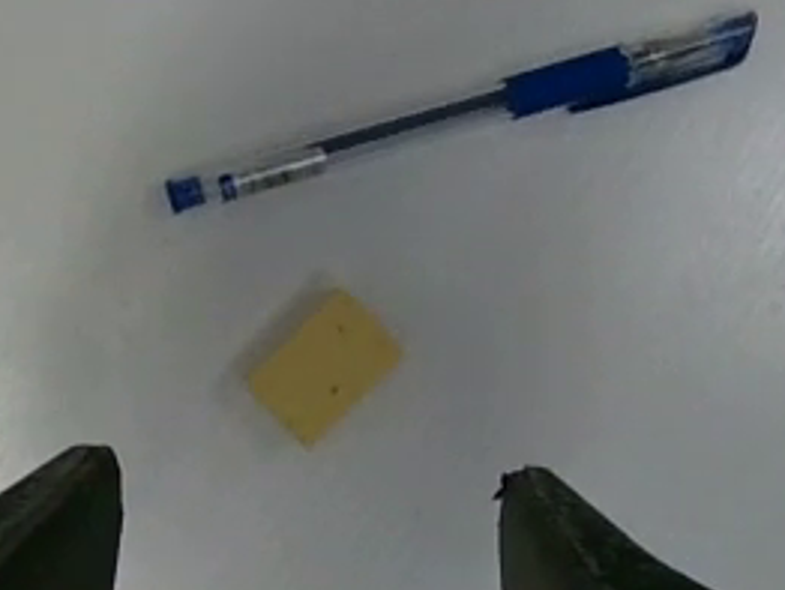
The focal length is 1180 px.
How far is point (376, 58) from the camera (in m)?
0.280
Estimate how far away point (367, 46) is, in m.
0.279
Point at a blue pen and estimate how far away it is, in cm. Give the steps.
Position in the image: (606, 76)
Edges: (169, 193), (754, 38)
Size in the image = √((754 - 169)² + (193 - 38)²) = 605 px
Real size ≈ 14.7 cm
Depth = focal length · real size / size in the image = 1180 · 14.7 / 605 = 28.7 cm
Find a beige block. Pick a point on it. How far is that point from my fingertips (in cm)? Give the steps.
Where the fingertips would meet: at (302, 487), depth ≈ 14.9 cm
Beige block: at (340, 351), depth ≈ 27.0 cm
Forward = object depth - fingertip depth = 27.0 - 14.9 = 12.1 cm
Right of the fingertips ≈ 0.4 cm
Down from the fingertips ≈ -1.7 cm
Straight-line distance = √(forward² + right² + down²) = √(12.1² + 0.4² + (-1.7)²) = 12.2 cm
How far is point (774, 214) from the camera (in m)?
0.296
